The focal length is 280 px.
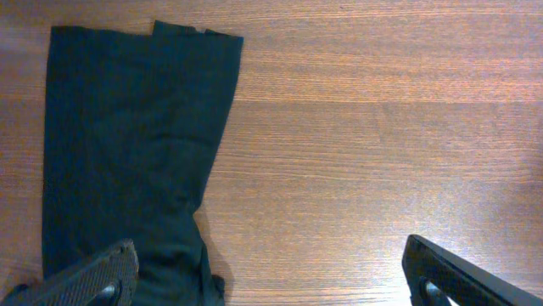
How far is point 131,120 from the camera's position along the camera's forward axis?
1.205 feet

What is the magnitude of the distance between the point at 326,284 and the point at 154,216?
23.7cm

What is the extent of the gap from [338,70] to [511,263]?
33.4 centimetres

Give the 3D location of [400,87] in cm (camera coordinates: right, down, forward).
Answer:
(17.3, -8.9, 37.1)

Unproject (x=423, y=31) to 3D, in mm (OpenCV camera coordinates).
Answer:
(209, -168, 376)

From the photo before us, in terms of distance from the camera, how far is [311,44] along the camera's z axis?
0.378 meters

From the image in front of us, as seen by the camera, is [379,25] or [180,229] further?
[379,25]

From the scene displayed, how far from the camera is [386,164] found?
363 millimetres

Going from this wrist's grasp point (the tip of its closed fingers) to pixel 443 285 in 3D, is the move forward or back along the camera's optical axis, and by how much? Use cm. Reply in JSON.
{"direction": "back", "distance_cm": 2.1}

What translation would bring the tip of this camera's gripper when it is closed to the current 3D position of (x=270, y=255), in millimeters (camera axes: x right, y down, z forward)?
(-2, 98, 261)

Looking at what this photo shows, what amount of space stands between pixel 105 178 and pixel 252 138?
0.200m

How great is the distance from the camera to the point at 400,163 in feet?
1.192

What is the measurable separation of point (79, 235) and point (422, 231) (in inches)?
17.54

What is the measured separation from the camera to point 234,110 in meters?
0.373

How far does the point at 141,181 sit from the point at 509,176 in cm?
48.5

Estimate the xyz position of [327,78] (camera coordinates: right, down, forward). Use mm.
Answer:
(75, -101, 374)

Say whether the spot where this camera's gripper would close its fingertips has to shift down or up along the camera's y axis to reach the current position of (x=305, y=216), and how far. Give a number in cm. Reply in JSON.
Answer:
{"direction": "down", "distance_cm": 4.8}

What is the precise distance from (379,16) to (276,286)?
0.388 m

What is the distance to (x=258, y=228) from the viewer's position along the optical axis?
359mm

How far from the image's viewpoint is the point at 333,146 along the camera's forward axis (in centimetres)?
36.6

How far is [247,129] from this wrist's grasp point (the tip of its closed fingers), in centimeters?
28.4

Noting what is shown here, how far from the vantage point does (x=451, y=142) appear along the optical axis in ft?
1.196

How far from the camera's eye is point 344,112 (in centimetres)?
37.0
